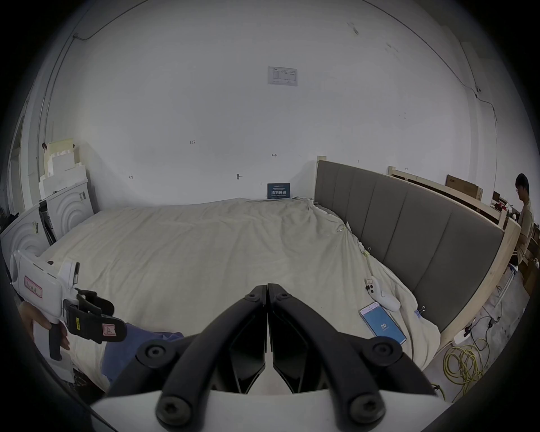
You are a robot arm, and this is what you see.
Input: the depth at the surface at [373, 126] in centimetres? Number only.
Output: 108
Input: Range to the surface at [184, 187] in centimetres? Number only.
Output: 113
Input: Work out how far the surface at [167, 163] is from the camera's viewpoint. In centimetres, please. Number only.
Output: 104
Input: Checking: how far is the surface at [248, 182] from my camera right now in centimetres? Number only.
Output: 119
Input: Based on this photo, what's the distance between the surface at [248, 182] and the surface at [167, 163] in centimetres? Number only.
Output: 67
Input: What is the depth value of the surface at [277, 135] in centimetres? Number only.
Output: 107
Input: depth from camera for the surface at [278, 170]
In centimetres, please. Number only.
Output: 117
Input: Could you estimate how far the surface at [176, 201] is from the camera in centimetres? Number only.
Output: 116
